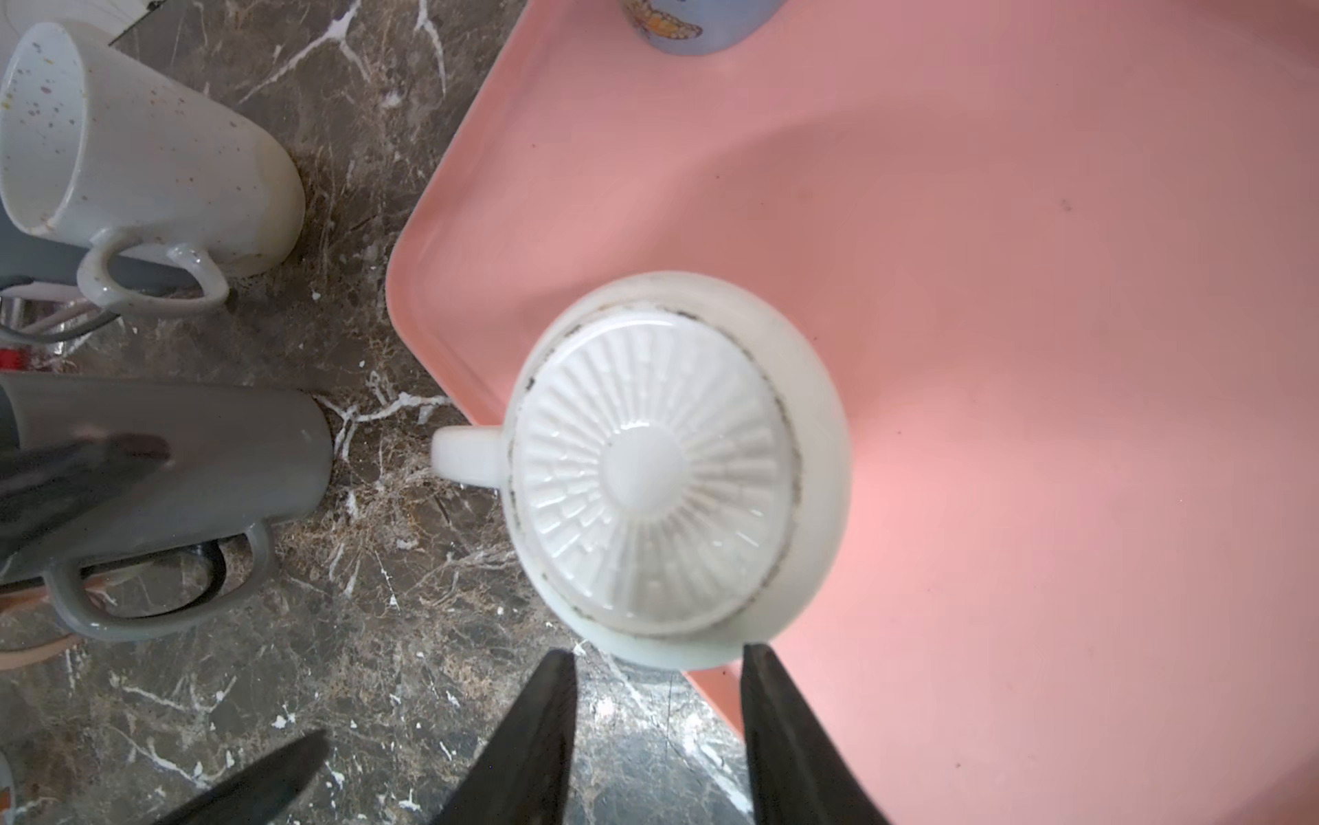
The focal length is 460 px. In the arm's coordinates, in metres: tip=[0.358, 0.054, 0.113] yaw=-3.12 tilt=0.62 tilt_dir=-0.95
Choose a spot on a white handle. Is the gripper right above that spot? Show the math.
White handle: pixel (464, 451)
Where the gripper would land: (672, 646)
Offset right in the image ≈ -0.071 m
Offset up in the image ≈ 0.040 m
Image right, in the arm's axes = (cos(yaw), sin(yaw)) = (cos(-3.12), sin(-3.12)) = (-1.000, -0.022)
Image up, in the arm's axes = (-sin(yaw), cos(yaw)) = (0.022, -1.000)
Move = offset right · image right + offset up · image up = -0.071 · (-1.000, -0.022) + 0.040 · (0.022, -1.000) = (0.072, -0.038) m
Goal = tip + move = (0.358, 0.054) + (0.072, -0.038) = (0.430, 0.016) m
Length of the move = √(0.072² + (-0.038)²) = 0.081 m
Lined up (within 0.02 m)? 0.081 ≥ 0.02, so no
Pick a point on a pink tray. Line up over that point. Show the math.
Pink tray: pixel (1014, 190)
Where the gripper would land: (672, 646)
Offset right in the image ≈ 0.092 m
Offset up in the image ≈ 0.120 m
Image right, in the arm's axes = (cos(yaw), sin(yaw)) = (cos(-3.12), sin(-3.12)) = (-1.000, -0.022)
Image up, in the arm's axes = (-sin(yaw), cos(yaw)) = (0.022, -1.000)
Move = offset right · image right + offset up · image up = 0.092 · (-1.000, -0.022) + 0.120 · (0.022, -1.000) = (-0.089, -0.122) m
Goal = tip + move = (0.358, 0.054) + (-0.089, -0.122) = (0.269, -0.068) m
Length of the move = √((-0.089)² + (-0.122)²) = 0.151 m
Lined up before moving (within 0.02 m)? 0.151 ≥ 0.02, so no
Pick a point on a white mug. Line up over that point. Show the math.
White mug: pixel (134, 170)
Where the gripper would land: (672, 646)
Offset right in the image ≈ -0.263 m
Offset up in the image ≈ 0.156 m
Image right, in the arm's axes = (cos(yaw), sin(yaw)) = (cos(-3.12), sin(-3.12)) = (-1.000, -0.022)
Image up, in the arm's axes = (-sin(yaw), cos(yaw)) = (0.022, -1.000)
Move = offset right · image right + offset up · image up = -0.263 · (-1.000, -0.022) + 0.156 · (0.022, -1.000) = (0.266, -0.150) m
Goal = tip + move = (0.358, 0.054) + (0.266, -0.150) = (0.624, -0.096) m
Length of the move = √(0.266² + (-0.150)²) = 0.305 m
Lined up before moving (within 0.02 m)? 0.305 ≥ 0.02, so no
